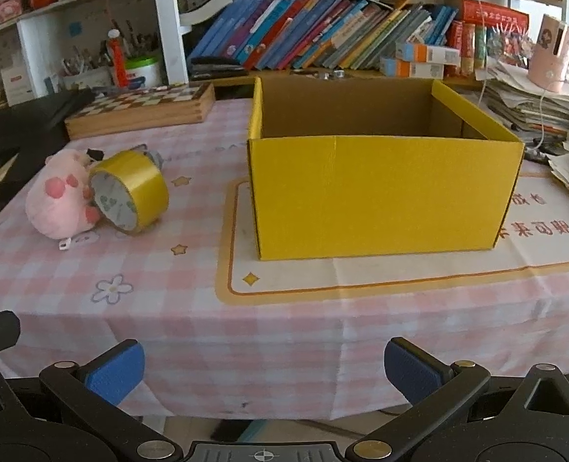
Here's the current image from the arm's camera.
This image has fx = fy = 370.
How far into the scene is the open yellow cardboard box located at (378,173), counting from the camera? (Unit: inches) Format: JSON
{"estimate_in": 11.0}

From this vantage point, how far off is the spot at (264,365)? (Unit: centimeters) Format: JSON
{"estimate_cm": 31.1}

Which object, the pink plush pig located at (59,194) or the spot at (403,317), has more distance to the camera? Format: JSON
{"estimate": "pink plush pig located at (59,194)"}

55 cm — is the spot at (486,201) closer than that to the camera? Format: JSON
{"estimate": true}

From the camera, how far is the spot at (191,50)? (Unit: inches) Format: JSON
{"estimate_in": 30.4}

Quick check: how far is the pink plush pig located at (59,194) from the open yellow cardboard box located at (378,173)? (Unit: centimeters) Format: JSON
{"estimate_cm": 30.5}

